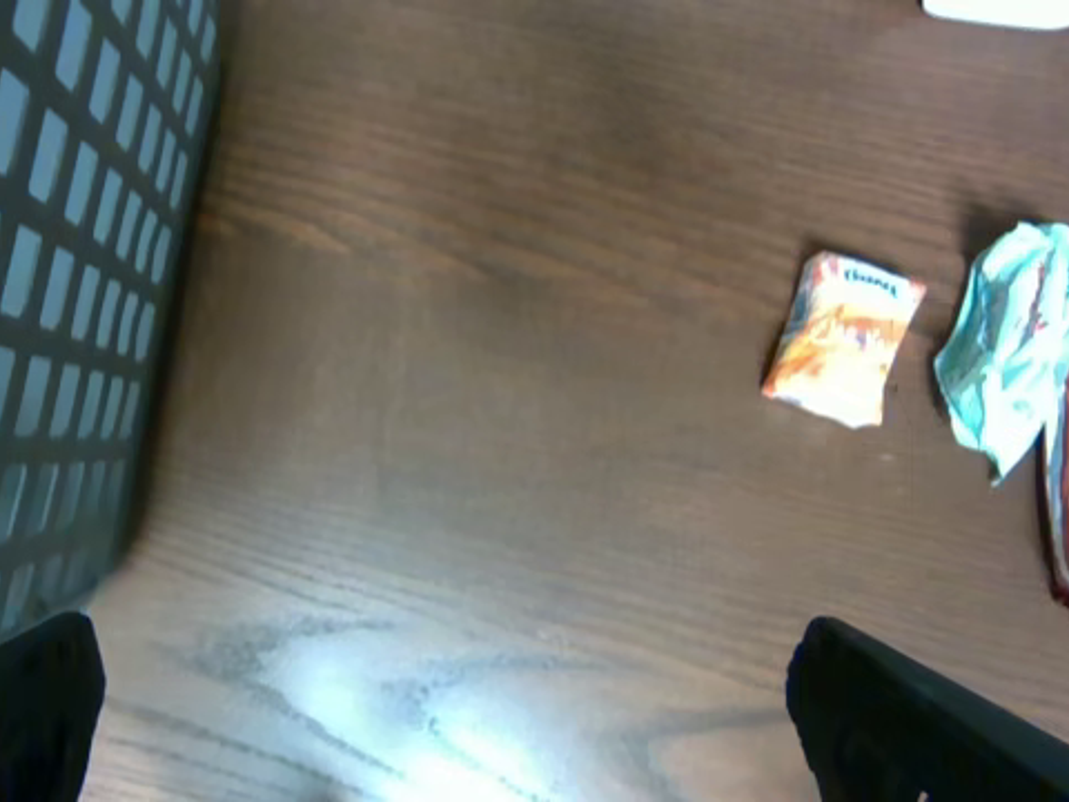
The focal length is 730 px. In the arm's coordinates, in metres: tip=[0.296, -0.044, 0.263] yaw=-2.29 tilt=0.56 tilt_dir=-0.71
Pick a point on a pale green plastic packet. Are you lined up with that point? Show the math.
Pale green plastic packet: at (1005, 357)
Spot straight below the gripper: (439, 526)
Error right in the picture ≈ 0.258 m
Error up in the picture ≈ 0.082 m
Picture right, in the arm's axes = (cos(yaw), sin(yaw)) = (cos(-2.29), sin(-2.29)) = (-0.659, -0.752)
Picture up, in the arm's axes = (-sin(yaw), cos(yaw)) = (0.752, -0.659)
Move = error right · picture right + error up · picture up = 0.258 · (-0.659, -0.752) + 0.082 · (0.752, -0.659) = (-0.108, -0.248) m
New position = tip + move = (0.296, -0.044) + (-0.108, -0.248) = (0.188, -0.292) m
Distance to move = √((-0.108)² + (-0.248)²) = 0.270 m
Lined up (within 0.02 m)? 0.270 ≥ 0.02, so no
